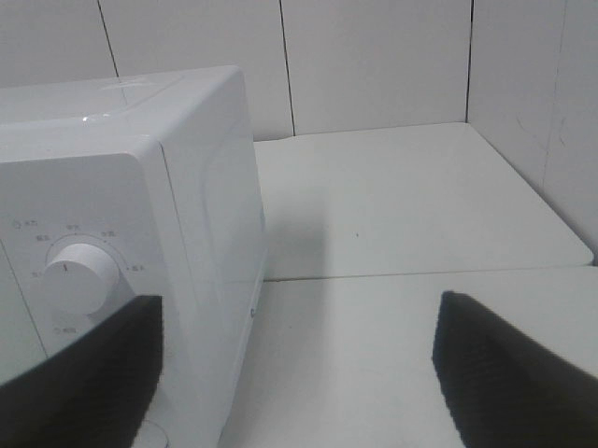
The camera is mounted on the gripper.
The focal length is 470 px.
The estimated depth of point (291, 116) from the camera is 40.1 inches.
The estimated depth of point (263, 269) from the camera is 22.2 inches.
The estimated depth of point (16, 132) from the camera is 12.0 inches.
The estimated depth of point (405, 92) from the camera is 39.4 inches.
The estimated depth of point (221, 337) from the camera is 14.6 inches.
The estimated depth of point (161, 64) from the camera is 38.0 inches.
